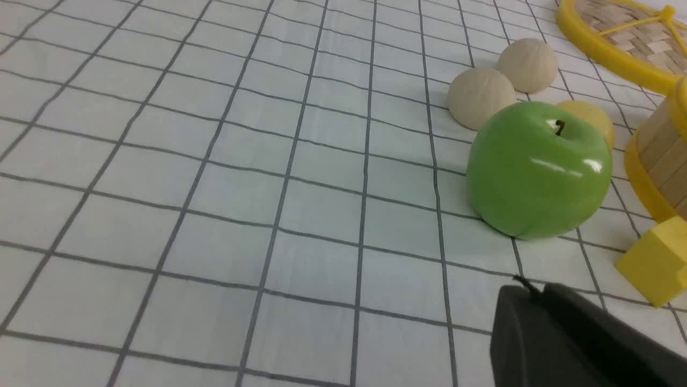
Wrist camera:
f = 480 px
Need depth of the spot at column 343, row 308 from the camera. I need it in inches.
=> About 9.3 inches from the camera.
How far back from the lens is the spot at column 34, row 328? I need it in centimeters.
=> The depth is 19.5 centimeters.
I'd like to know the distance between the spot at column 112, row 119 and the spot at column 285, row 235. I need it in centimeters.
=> I'd say 12.8 centimeters.
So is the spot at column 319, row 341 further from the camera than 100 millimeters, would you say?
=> yes
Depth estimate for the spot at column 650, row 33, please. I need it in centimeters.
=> Its depth is about 54.0 centimeters.
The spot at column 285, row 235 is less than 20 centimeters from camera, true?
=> no
